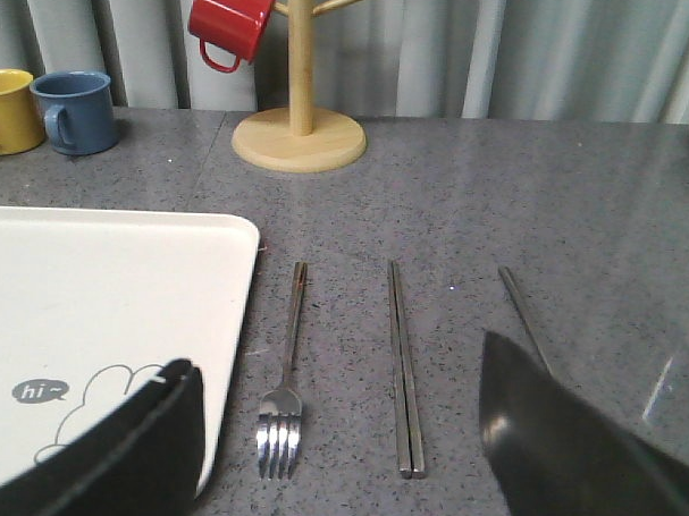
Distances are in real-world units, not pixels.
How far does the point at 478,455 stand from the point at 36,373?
265 mm

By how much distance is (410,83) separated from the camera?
2.209ft

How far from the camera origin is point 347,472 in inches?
11.91

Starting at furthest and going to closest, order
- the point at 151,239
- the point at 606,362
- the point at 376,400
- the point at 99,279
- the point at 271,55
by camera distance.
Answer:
the point at 271,55 → the point at 151,239 → the point at 99,279 → the point at 606,362 → the point at 376,400

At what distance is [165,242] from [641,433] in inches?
14.15

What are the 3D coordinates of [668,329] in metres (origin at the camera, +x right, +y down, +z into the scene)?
(0.227, 0.050, 0.402)

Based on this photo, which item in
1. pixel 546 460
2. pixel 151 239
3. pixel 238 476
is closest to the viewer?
pixel 546 460

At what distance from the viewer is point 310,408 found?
33.4 centimetres

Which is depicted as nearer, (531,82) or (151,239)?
(151,239)

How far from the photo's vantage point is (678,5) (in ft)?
2.063

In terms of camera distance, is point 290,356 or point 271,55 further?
point 271,55

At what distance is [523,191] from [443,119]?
0.178 meters

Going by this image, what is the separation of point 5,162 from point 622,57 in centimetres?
69.0

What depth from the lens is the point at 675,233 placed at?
502 mm

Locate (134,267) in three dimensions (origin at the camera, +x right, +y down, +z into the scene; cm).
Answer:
(-16.0, 0.7, 42.6)

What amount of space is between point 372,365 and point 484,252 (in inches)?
6.36

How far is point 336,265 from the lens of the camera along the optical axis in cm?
44.3

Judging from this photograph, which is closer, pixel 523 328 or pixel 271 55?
pixel 523 328

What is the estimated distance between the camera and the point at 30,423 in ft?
1.033

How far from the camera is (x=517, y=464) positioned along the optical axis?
101 millimetres

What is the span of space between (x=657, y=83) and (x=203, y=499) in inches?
26.82

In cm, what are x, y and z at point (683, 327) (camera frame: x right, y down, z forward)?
(23.9, 4.9, 40.4)

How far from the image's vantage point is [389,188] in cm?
54.5
